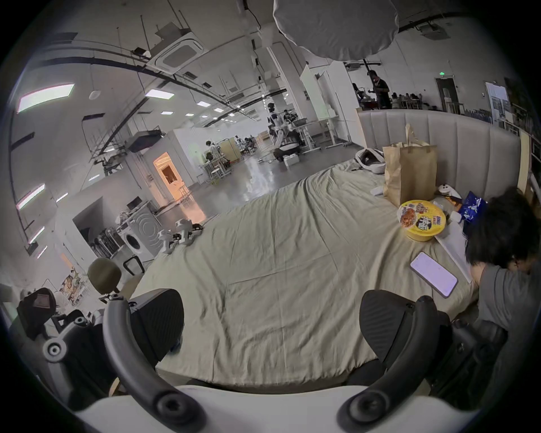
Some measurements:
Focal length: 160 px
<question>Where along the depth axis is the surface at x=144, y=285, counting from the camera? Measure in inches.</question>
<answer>about 32.9in</answer>
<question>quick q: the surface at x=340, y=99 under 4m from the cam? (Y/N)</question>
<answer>Y</answer>
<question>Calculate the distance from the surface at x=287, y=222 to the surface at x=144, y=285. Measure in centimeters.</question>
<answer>about 108.2cm</answer>
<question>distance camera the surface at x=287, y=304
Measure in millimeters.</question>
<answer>about 432mm</answer>
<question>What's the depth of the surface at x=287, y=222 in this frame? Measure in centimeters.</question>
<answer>about 78.7cm</answer>
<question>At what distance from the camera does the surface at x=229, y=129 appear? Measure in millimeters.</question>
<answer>about 6498mm</answer>
